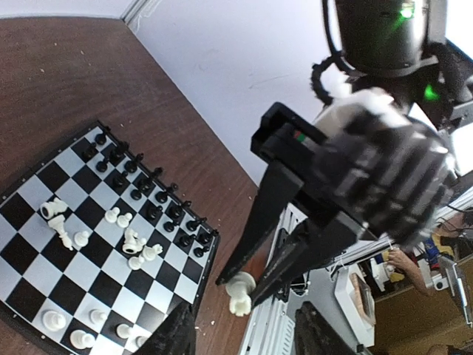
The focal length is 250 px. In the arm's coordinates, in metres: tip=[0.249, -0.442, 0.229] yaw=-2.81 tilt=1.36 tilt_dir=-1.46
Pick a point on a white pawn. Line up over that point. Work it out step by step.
White pawn: pixel (111, 214)
Spot straight below the gripper: (98, 340)
Gap right in the image ≈ -0.035 m (measured parallel to the ground, though from here the point appears right of the landing spot)
Gap up in the image ≈ 0.140 m
Image right, in the arm's axes = (cos(yaw), sin(yaw)) = (cos(-2.81), sin(-2.81)) = (-0.946, -0.326)
Image up, in the arm's axes = (-sin(yaw), cos(yaw)) = (0.326, -0.946)
Move = gap right × image right + gap up × image up = -0.035 × (-0.946, -0.326) + 0.140 × (0.326, -0.946) = (0.079, -0.121) m
Goal = tip + move = (0.249, -0.442) + (0.079, -0.121) = (0.328, -0.563) m
Length of the move = √(0.079² + (-0.121)²) = 0.145 m
Lined up already (within 0.02 m)? 0.145 ≥ 0.02, so no
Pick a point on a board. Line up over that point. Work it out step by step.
Board: pixel (45, 276)
Spot straight below the gripper: (98, 340)
Gap right in the image ≈ -0.072 m
Gap up in the image ≈ 0.036 m
Image right, in the arm's axes = (cos(yaw), sin(yaw)) = (cos(-2.81), sin(-2.81)) = (-0.946, -0.326)
Image up, in the arm's axes = (-sin(yaw), cos(yaw)) = (0.326, -0.946)
Move = gap right × image right + gap up × image up = -0.072 × (-0.946, -0.326) + 0.036 × (0.326, -0.946) = (0.080, -0.011) m
Goal = tip + move = (0.249, -0.442) + (0.080, -0.011) = (0.329, -0.453) m
Length of the move = √(0.080² + (-0.011)²) = 0.081 m
Lined up already (within 0.02 m)? 0.081 ≥ 0.02, so no
